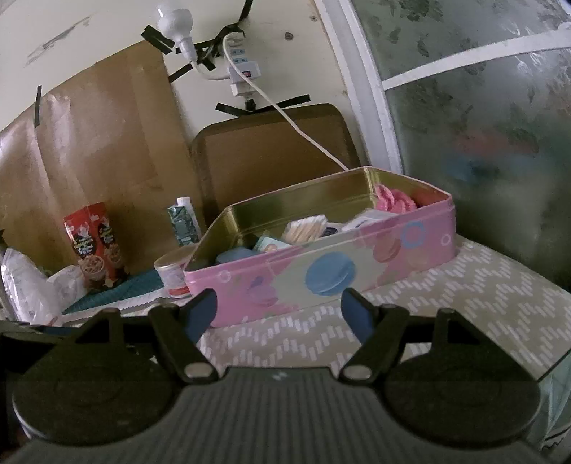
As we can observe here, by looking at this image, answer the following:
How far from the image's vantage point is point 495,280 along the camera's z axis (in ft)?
0.594

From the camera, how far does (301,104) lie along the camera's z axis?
21.65 inches

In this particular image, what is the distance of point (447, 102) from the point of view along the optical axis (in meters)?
0.335

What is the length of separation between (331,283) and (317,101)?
0.470 meters

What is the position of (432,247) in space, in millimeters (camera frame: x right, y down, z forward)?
(141, 15, 228)

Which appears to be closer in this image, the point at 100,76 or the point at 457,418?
the point at 457,418

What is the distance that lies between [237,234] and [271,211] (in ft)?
0.249

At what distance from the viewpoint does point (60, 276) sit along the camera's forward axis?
34.1cm

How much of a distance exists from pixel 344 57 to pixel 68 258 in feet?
2.750

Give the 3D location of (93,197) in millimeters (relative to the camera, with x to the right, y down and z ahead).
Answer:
(-452, -82, 508)

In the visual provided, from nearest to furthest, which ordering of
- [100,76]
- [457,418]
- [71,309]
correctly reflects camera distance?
[457,418]
[71,309]
[100,76]

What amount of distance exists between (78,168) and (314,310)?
61.3 centimetres

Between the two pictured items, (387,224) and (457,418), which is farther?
(387,224)

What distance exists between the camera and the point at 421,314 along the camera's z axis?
18.5 cm

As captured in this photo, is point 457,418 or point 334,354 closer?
point 457,418

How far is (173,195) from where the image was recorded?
54.5 cm

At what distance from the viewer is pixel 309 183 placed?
1.606 feet

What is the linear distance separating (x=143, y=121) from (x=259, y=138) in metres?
0.261

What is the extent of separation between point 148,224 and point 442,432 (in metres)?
0.619

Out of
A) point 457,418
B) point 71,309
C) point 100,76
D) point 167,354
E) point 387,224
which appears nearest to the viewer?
point 457,418

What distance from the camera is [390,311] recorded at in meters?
0.087

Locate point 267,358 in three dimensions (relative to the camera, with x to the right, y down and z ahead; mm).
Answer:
(-14, 101, 198)

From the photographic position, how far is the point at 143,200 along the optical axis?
1.754ft
